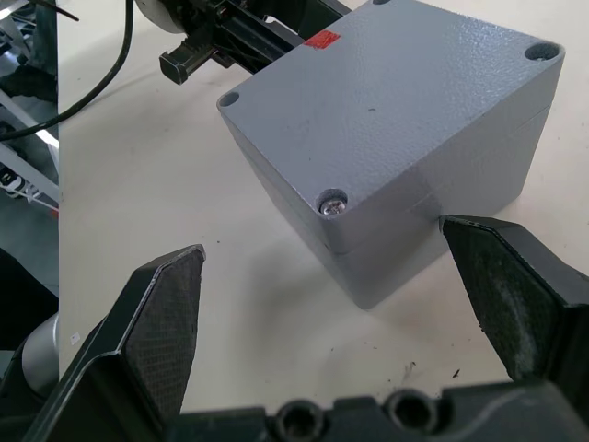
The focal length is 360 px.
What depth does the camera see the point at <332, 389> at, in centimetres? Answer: 11.3
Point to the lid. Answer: <386, 101>
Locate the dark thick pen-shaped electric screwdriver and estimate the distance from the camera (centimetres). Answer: No dark thick pen-shaped electric screwdriver in this image
